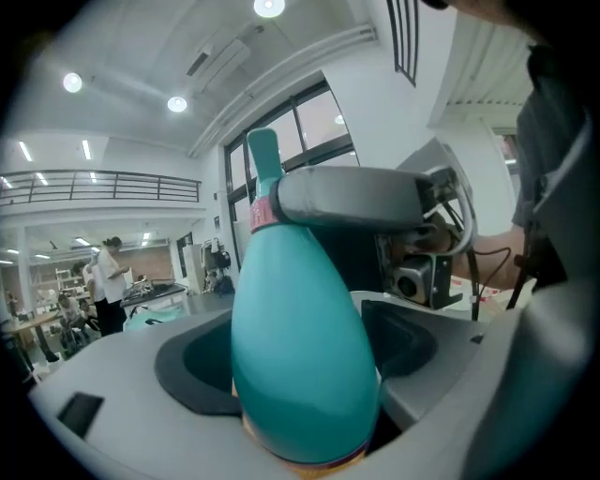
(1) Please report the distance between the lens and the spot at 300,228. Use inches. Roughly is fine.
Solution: roughly 3 in
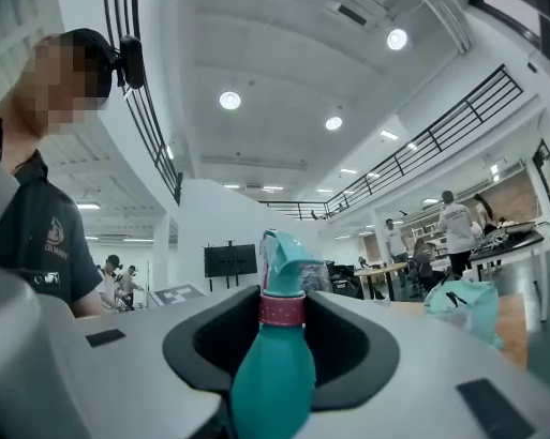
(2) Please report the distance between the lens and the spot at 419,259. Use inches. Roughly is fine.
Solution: roughly 76 in
